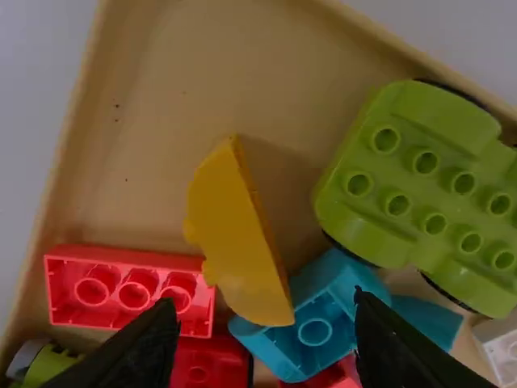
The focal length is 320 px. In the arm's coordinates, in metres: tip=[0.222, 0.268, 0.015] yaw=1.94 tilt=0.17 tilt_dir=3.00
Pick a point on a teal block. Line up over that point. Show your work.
Teal block: at (323, 322)
Where the gripper would land: (264, 293)
Offset right in the image ~ 0.024 m
Offset up in the image ~ -0.022 m
Image right, in the arm's axes = (cos(yaw), sin(yaw)) = (cos(1.94), sin(1.94)) = (-0.361, 0.933)
Image up, in the arm's axes = (-sin(yaw), cos(yaw)) = (-0.933, -0.361)
Move = offset right * image right + offset up * image up = 0.024 * (-0.361, 0.933) + (-0.022) * (-0.933, -0.361) = (0.012, 0.030) m
Goal = tip + move = (0.222, 0.268) + (0.012, 0.030) = (0.234, 0.298) m
Length of the move = sqrt(0.012**2 + 0.030**2) = 0.032 m
Lined up before the move (within 0.02 m)? 0.032 >= 0.02, so no
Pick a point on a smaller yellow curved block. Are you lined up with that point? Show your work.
Smaller yellow curved block: at (238, 242)
Where the gripper would land: (264, 293)
Offset right in the image ~ -0.008 m
Offset up in the image ~ 0.019 m
Image right, in the arm's axes = (cos(yaw), sin(yaw)) = (cos(1.94), sin(1.94)) = (-0.361, 0.933)
Image up, in the arm's axes = (-sin(yaw), cos(yaw)) = (-0.933, -0.361)
Move = offset right * image right + offset up * image up = -0.008 * (-0.361, 0.933) + 0.019 * (-0.933, -0.361) = (-0.015, -0.014) m
Goal = tip + move = (0.222, 0.268) + (-0.015, -0.014) = (0.207, 0.254) m
Length of the move = sqrt((-0.015)**2 + (-0.014)**2) = 0.021 m
Lined up (within 0.02 m)? 0.021 >= 0.02, so no
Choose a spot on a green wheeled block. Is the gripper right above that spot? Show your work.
Green wheeled block: at (420, 177)
Where the gripper would land: (264, 293)
Offset right in the image ~ 0.052 m
Offset up in the image ~ 0.037 m
Image right, in the arm's axes = (cos(yaw), sin(yaw)) = (cos(1.94), sin(1.94)) = (-0.361, 0.933)
Image up, in the arm's axes = (-sin(yaw), cos(yaw)) = (-0.933, -0.361)
Move = offset right * image right + offset up * image up = 0.052 * (-0.361, 0.933) + 0.037 * (-0.933, -0.361) = (-0.053, 0.035) m
Goal = tip + move = (0.222, 0.268) + (-0.053, 0.035) = (0.169, 0.303) m
Length of the move = sqrt((-0.053)**2 + 0.035**2) = 0.064 m
Lined up (within 0.02 m)? 0.064 >= 0.02, so no
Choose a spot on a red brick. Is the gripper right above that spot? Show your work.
Red brick: at (133, 283)
Where the gripper would land: (264, 293)
Offset right in the image ~ -0.049 m
Offset up in the image ~ -0.006 m (measured parallel to the ground, though from here the point appears above the landing spot)
Image right, in the arm's axes = (cos(yaw), sin(yaw)) = (cos(1.94), sin(1.94)) = (-0.361, 0.933)
Image up, in the arm's axes = (-sin(yaw), cos(yaw)) = (-0.933, -0.361)
Move = offset right * image right + offset up * image up = -0.049 * (-0.361, 0.933) + (-0.006) * (-0.933, -0.361) = (0.023, -0.044) m
Goal = tip + move = (0.222, 0.268) + (0.023, -0.044) = (0.245, 0.224) m
Length of the move = sqrt(0.023**2 + (-0.044)**2) = 0.050 m
Lined up (within 0.02 m)? 0.050 >= 0.02, so no
